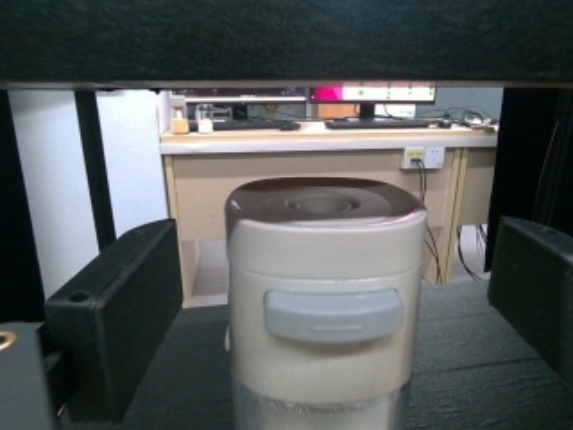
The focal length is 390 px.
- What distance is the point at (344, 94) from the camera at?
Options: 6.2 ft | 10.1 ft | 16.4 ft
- 6.2 ft
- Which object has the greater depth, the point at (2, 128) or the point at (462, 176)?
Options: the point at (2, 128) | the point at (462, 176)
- the point at (462, 176)
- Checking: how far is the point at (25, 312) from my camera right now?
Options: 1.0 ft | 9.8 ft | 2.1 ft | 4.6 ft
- 4.6 ft
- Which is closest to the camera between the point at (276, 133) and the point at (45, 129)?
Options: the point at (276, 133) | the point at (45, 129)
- the point at (45, 129)
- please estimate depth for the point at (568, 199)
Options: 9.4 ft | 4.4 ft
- 4.4 ft
